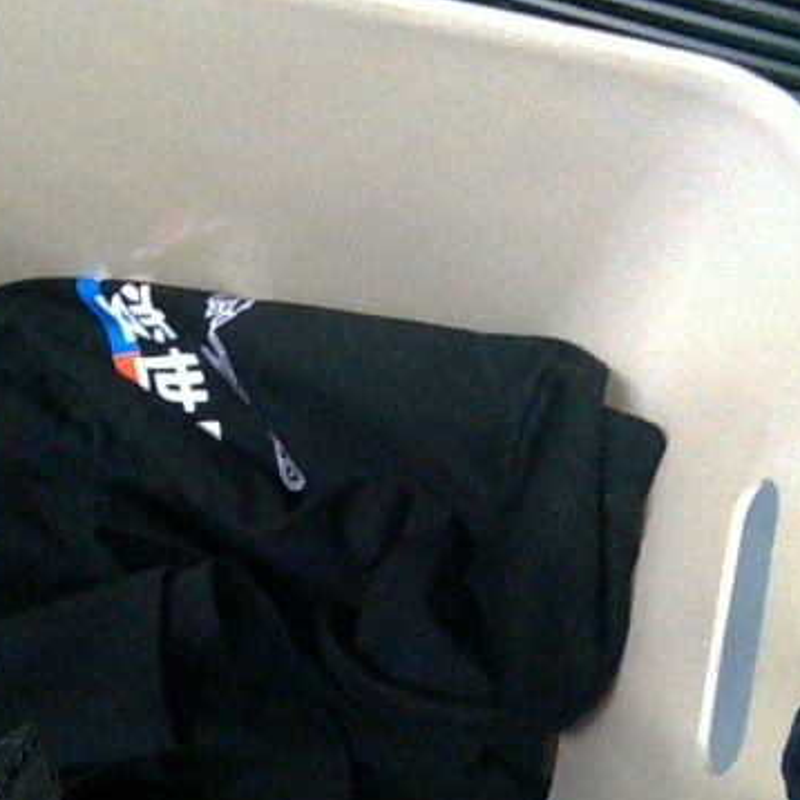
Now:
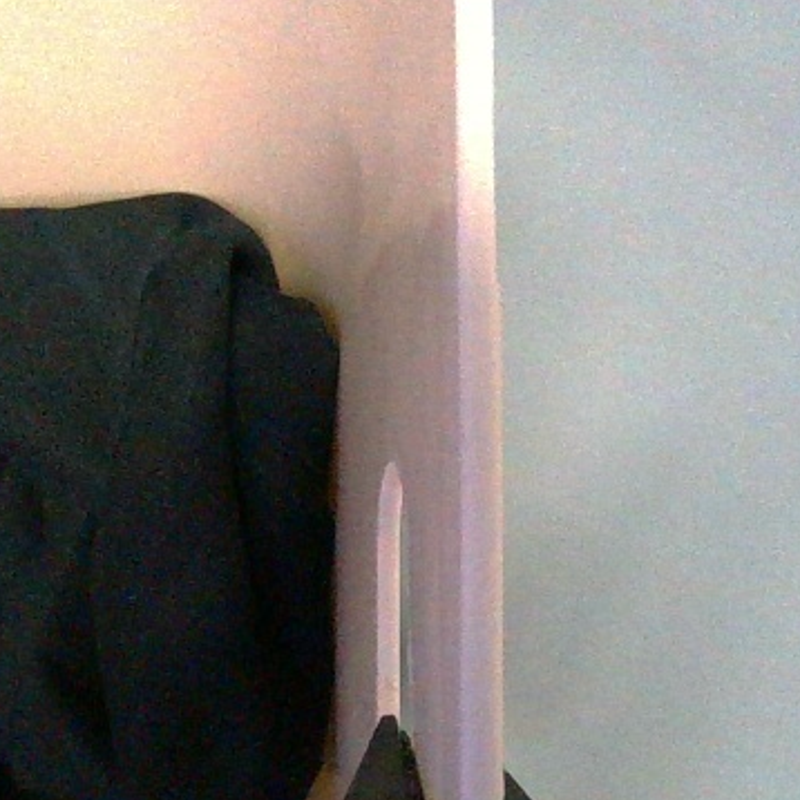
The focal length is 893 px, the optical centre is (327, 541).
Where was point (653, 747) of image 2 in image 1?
hidden
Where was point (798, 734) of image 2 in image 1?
out of view
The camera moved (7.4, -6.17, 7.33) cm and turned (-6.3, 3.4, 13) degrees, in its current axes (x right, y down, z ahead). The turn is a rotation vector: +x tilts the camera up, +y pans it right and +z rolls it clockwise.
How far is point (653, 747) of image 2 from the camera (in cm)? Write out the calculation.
Match in image 1: hidden, so can't triangulate
Estimated depth ≈ 35.1 cm
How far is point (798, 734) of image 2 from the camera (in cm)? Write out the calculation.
Match in image 1: out of view, so can't triangulate
Estimated depth ≈ 35.3 cm
